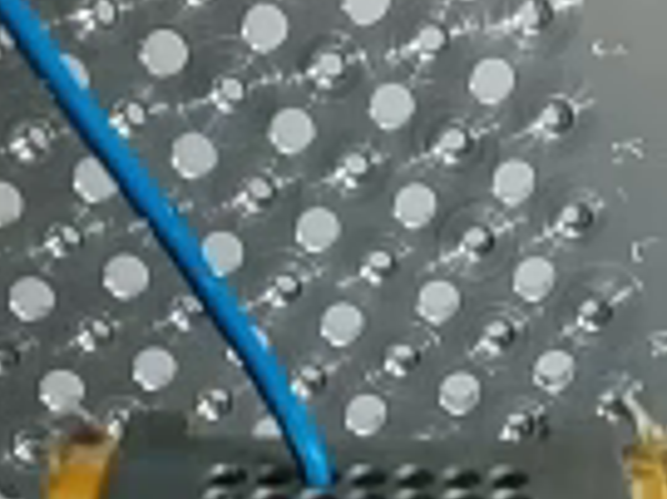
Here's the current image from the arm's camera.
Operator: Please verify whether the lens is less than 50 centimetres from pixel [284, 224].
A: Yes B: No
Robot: A
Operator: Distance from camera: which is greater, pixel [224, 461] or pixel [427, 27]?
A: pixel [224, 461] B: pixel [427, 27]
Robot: B
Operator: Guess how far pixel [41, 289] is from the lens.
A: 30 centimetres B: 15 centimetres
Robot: A
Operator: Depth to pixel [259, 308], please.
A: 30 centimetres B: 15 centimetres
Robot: A
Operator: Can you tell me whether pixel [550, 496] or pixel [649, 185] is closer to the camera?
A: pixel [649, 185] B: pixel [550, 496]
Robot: B
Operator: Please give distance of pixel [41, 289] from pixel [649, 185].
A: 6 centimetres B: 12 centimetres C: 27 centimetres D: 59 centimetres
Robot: B
